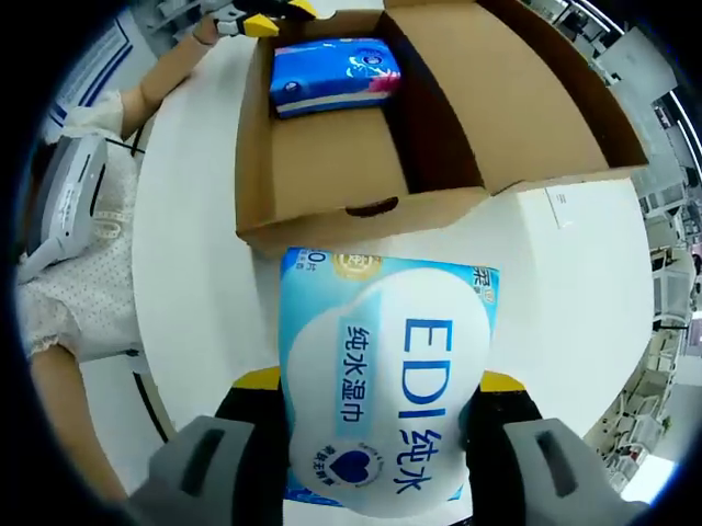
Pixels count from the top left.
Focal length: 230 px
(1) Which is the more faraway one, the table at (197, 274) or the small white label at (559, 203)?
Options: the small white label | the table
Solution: the small white label
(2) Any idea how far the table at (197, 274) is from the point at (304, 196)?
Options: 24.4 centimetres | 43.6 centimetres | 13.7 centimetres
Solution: 13.7 centimetres
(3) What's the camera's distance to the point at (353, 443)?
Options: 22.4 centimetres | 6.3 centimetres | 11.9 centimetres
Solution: 6.3 centimetres
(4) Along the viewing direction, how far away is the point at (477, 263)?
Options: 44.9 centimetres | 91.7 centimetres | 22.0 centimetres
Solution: 22.0 centimetres
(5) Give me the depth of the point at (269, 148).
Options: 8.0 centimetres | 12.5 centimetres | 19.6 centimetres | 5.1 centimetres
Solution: 19.6 centimetres
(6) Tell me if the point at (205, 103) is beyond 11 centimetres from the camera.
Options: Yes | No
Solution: Yes
